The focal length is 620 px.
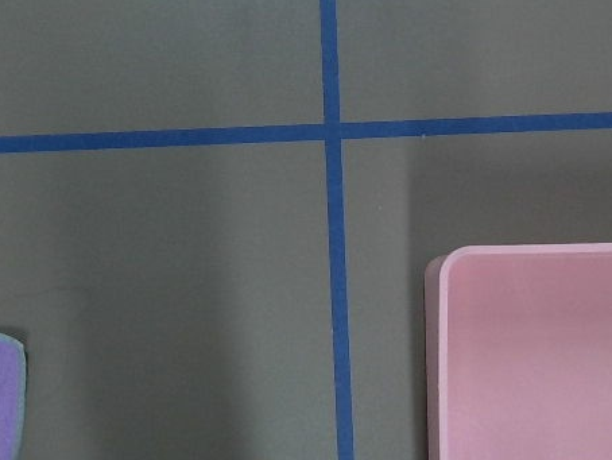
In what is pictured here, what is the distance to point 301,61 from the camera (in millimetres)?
390

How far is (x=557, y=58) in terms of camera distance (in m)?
0.385

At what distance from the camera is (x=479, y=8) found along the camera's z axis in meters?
0.387

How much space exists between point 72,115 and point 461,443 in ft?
1.039

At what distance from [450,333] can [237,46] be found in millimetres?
222

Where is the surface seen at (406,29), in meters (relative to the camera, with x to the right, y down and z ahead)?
(0.063, -0.125, 0.388)

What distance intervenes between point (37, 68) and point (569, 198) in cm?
34.1

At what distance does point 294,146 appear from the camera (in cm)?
39.0

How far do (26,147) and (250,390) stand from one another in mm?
204

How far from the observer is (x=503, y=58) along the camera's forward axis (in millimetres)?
386

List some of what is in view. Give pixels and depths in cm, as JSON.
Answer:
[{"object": "pink tray", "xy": [611, 406], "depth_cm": 38.1}]

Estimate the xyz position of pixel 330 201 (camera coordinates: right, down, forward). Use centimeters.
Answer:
(1.6, -1.8, 39.0)

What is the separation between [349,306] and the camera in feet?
1.276

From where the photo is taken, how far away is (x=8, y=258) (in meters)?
0.396

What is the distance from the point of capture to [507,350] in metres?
0.384
